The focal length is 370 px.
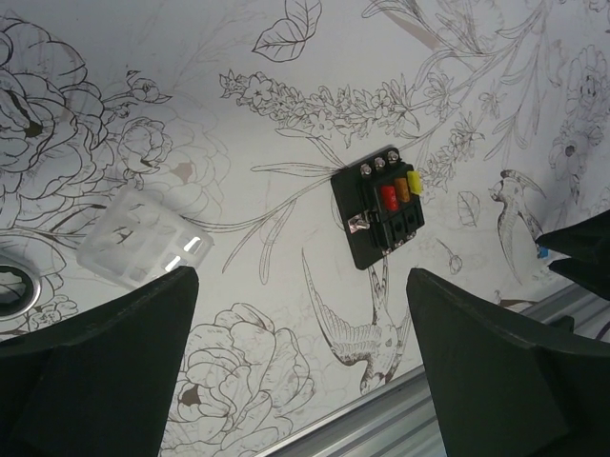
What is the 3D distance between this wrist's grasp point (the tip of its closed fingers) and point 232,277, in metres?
0.119

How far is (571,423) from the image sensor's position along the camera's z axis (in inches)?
2.40

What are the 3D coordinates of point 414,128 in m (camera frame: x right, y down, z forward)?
(0.095, -0.089, 0.326)

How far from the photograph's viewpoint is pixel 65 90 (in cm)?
19.3

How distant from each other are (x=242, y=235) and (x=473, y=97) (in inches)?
10.47

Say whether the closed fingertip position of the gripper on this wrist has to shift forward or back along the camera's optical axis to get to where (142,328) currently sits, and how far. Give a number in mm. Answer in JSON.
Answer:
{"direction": "back", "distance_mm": 49}

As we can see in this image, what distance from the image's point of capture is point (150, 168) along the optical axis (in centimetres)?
22.0

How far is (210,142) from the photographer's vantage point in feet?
0.775

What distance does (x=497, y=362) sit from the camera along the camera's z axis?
8.0cm

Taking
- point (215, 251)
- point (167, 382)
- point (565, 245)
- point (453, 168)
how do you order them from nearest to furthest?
1. point (167, 382)
2. point (215, 251)
3. point (453, 168)
4. point (565, 245)

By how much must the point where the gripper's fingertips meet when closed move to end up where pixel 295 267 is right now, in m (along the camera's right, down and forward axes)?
(-0.001, 0.011, 0.136)

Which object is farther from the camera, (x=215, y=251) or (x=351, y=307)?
(x=351, y=307)

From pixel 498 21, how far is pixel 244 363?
393mm

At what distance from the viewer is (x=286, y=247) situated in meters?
0.278

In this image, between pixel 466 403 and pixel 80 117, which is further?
pixel 80 117

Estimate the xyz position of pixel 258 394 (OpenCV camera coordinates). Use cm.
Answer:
(-3.6, 12.8, 28.7)

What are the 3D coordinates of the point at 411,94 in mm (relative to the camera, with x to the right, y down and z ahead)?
(90, -116, 318)

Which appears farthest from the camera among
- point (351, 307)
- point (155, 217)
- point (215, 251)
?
point (351, 307)

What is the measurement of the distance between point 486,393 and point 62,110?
22.4cm

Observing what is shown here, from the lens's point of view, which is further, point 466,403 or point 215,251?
point 215,251

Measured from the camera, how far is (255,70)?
24.4 cm

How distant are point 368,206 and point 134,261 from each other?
0.174 meters

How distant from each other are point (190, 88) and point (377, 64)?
0.152m

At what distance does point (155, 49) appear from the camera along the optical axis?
8.31 inches

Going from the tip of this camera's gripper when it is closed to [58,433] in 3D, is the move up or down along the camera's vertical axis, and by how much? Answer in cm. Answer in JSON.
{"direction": "down", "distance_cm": 2.1}

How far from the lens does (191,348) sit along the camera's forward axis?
0.827 ft

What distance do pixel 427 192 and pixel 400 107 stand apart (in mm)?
84
